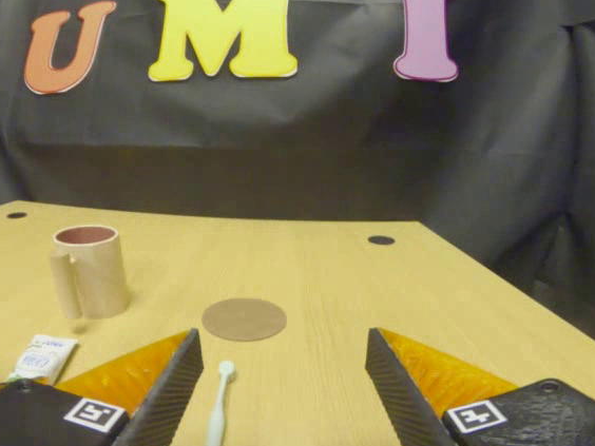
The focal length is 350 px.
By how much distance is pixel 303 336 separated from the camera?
317 millimetres

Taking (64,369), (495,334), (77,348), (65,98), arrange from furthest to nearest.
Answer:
(65,98), (495,334), (77,348), (64,369)

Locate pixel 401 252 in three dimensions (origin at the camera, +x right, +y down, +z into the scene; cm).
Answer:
(17.5, 6.0, 55.3)

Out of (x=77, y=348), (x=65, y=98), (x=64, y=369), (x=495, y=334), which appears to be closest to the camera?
(x=64, y=369)

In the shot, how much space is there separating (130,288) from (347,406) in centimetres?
30.1

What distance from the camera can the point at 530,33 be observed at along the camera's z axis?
0.557 meters

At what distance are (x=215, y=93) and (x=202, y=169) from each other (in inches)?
7.60

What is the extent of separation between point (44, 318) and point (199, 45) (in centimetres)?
68.4

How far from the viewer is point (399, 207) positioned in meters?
0.743

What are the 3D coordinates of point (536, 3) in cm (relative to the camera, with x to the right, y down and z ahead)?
(63.0, -60.8, 52.0)

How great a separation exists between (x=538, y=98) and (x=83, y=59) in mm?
1138

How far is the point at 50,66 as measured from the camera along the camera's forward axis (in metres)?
0.638

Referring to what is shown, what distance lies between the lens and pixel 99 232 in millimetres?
331

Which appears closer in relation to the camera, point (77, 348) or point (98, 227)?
point (77, 348)

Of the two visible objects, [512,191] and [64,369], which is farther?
[512,191]

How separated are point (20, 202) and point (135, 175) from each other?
416 millimetres

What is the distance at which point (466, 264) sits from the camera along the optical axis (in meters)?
0.490

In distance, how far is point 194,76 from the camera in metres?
0.660

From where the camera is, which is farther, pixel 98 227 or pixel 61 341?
pixel 98 227

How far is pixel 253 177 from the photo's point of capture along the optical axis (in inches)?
28.59

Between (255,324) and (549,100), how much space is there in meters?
0.821

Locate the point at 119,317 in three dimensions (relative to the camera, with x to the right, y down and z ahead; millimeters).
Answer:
(-186, 120, 312)

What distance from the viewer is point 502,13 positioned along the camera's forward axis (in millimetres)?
562
